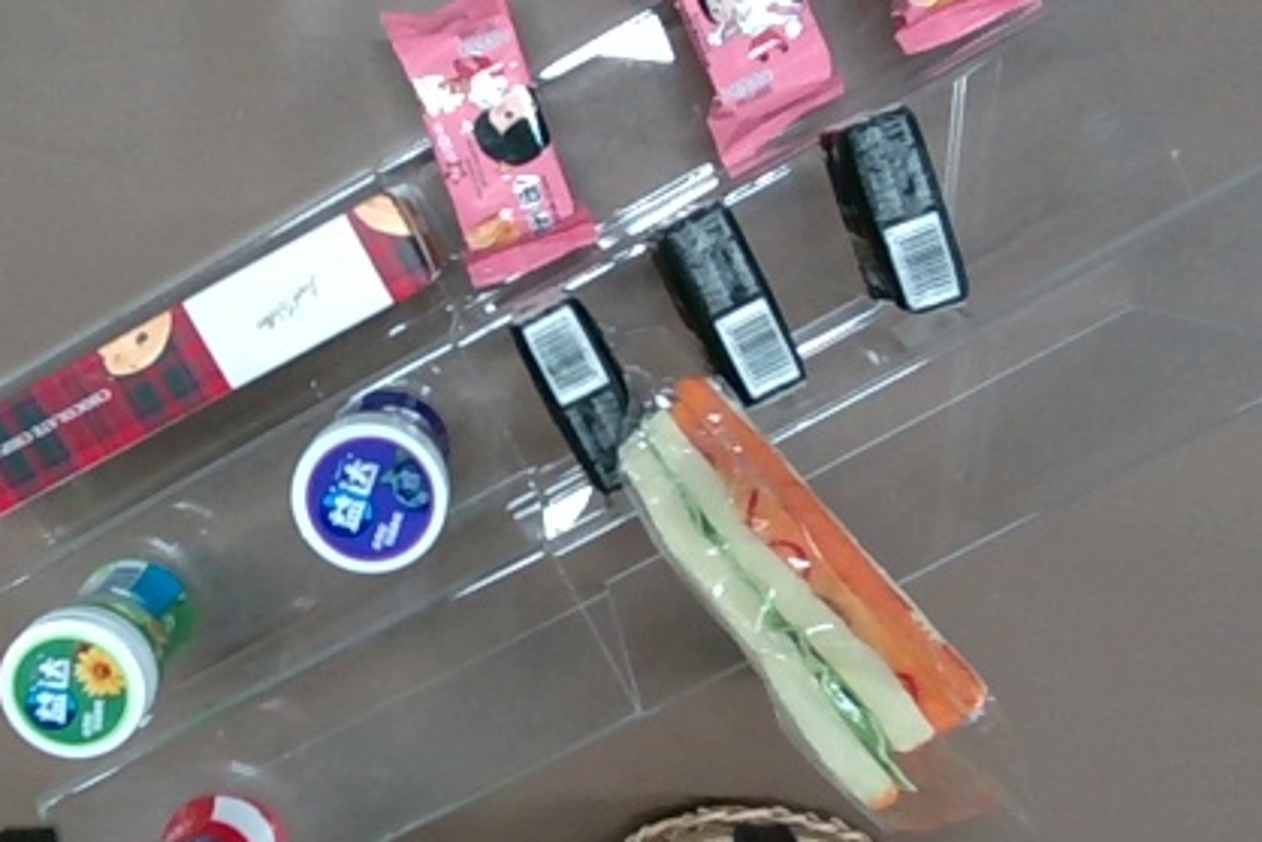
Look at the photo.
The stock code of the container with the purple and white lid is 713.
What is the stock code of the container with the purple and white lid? The stock code of the container with the purple and white lid is 713.
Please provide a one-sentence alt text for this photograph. Assorted packaged snacks and round-lidded containers are arranged on a clear display rack above a brown surface.
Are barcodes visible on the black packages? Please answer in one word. Yes
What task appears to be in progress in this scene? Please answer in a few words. Handling or arranging packaged snacks
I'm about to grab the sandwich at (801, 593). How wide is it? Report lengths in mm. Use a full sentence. The width across the sandwich at (801, 593) works out to 49 mm.
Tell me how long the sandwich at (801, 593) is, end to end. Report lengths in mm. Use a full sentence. In the real world, the longest dimension of the sandwich at (801, 593) is about 142 mm.
